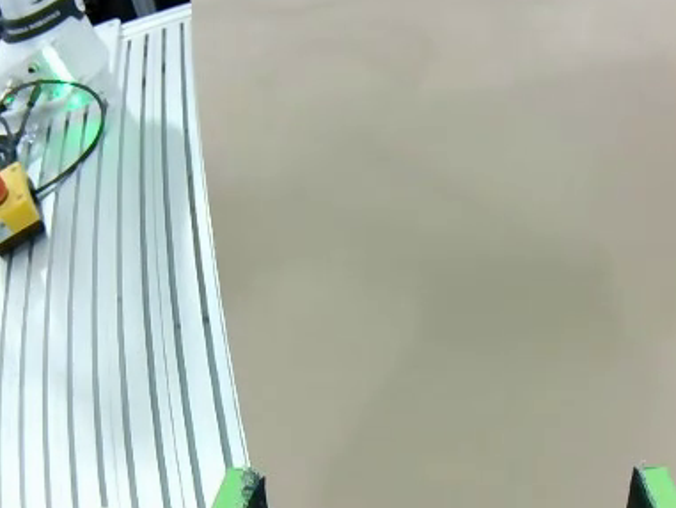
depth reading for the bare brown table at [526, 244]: 0.436 m
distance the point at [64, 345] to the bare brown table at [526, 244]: 0.470 m
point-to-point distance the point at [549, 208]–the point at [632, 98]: 0.166 m
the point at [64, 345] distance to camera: 0.628 m
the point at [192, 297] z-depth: 0.634 m
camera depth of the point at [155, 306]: 0.637 m
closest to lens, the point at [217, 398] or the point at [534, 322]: the point at [534, 322]
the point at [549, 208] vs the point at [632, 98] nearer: the point at [549, 208]
